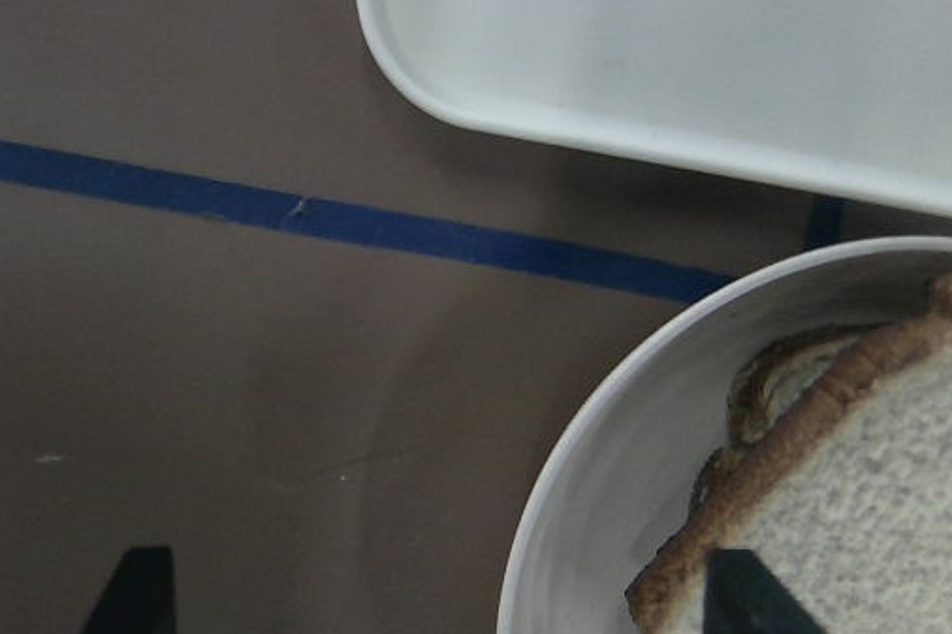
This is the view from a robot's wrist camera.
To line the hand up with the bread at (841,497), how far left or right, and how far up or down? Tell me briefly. Go 8.2 centimetres right and 0.9 centimetres up.
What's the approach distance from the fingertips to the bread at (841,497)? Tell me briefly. 1.1 centimetres from the fingertips.
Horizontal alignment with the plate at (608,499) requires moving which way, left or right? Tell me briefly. Right, that's it.
